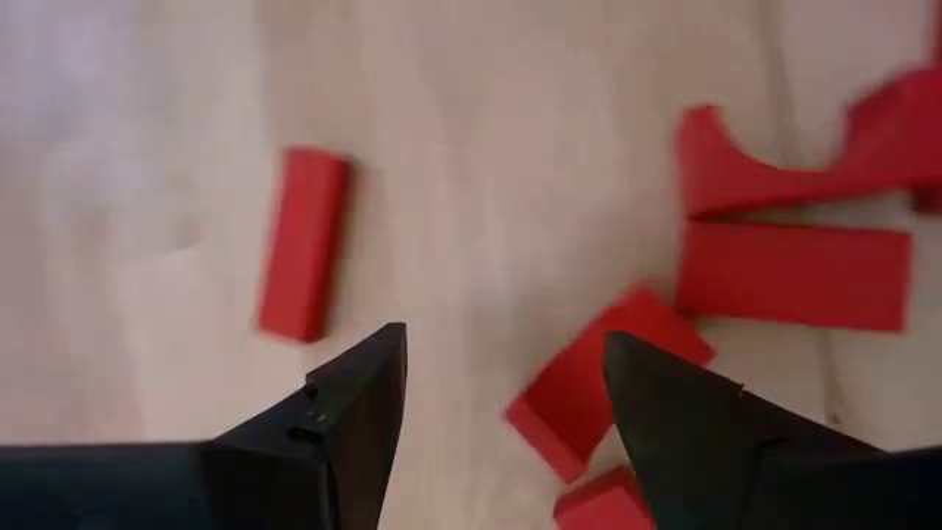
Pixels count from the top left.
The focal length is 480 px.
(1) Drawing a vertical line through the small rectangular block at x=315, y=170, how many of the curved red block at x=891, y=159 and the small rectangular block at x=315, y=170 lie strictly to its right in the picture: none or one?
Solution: one
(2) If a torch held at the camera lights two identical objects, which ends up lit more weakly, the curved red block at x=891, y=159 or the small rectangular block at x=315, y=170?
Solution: the small rectangular block
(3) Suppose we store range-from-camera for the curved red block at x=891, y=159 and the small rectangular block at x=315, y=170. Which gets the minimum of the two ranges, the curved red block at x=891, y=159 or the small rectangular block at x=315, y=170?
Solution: the curved red block
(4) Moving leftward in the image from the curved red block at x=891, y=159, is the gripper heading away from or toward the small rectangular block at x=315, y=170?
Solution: toward
